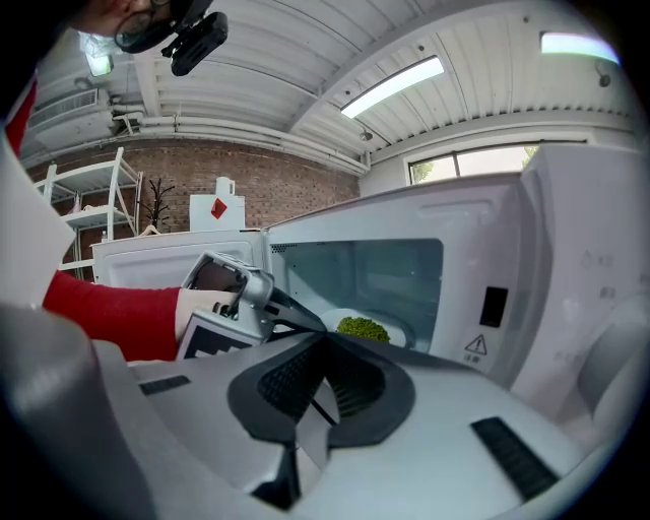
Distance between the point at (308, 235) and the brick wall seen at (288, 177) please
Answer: It comes to 2.47 meters.
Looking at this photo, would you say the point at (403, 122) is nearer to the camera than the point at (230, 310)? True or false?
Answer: False.
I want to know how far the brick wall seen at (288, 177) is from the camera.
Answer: Estimated at 2.24 meters.
